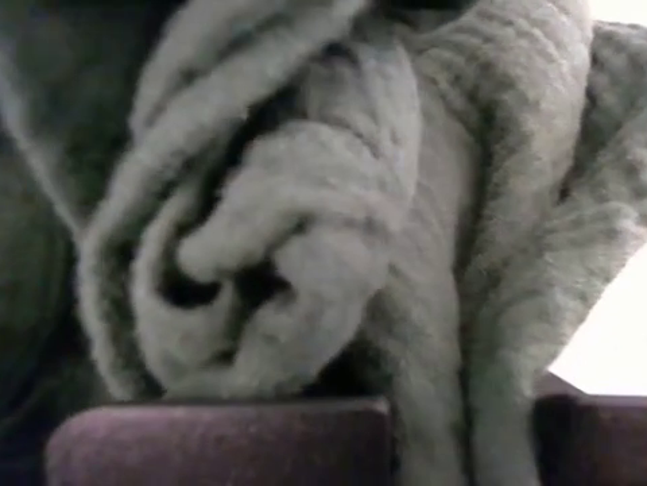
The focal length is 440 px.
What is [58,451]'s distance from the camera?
3.9 cm

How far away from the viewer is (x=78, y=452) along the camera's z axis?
38mm

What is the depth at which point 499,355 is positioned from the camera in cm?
6.8

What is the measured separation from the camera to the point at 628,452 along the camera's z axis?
0.035 metres

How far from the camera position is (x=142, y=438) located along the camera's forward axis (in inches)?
1.46

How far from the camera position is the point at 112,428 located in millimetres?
37

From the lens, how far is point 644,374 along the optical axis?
0.263 m

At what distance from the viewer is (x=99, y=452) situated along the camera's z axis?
3.7 cm

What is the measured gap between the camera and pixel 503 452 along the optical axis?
53 mm
